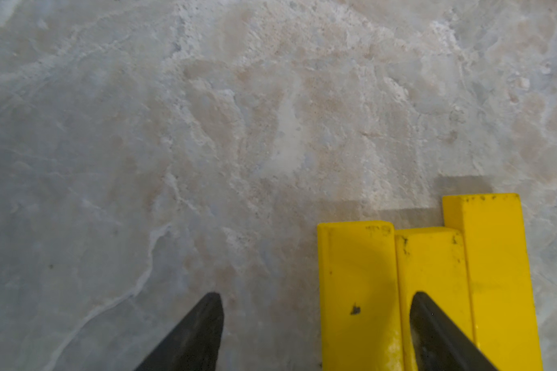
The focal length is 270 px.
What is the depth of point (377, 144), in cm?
13.0
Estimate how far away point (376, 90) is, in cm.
13.4
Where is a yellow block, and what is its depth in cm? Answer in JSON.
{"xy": [356, 246], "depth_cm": 10.7}
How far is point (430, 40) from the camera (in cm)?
14.3
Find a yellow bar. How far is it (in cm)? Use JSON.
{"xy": [486, 216], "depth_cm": 11.8}
